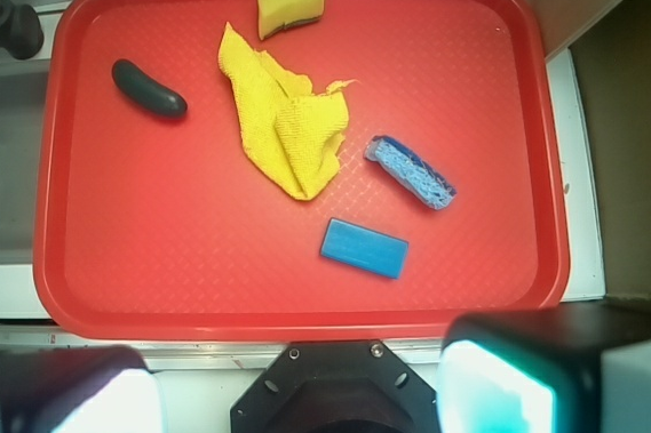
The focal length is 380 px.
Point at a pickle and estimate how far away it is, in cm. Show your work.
Pixel: (148, 89)
Edge pixels: (139, 105), (155, 81)
Apparent size = sqrt((155 - 139)**2 + (105 - 81)**2) = 29 px
Real size ~ 2.2 cm
Distance from the camera = focal length * real size / apparent size = 380 * 2.2 / 29 = 28.8 cm
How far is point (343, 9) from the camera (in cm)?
30.3
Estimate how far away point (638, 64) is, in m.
0.24
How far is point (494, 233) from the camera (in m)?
0.28
